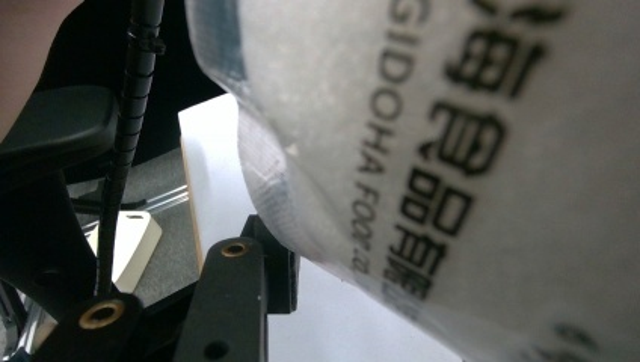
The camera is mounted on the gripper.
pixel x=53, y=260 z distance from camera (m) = 0.28
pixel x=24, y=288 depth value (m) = 0.29
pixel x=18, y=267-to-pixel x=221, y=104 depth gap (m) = 0.08
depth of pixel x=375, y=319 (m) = 0.19
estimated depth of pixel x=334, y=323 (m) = 0.19
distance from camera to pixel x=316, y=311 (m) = 0.20
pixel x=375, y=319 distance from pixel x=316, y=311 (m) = 0.04
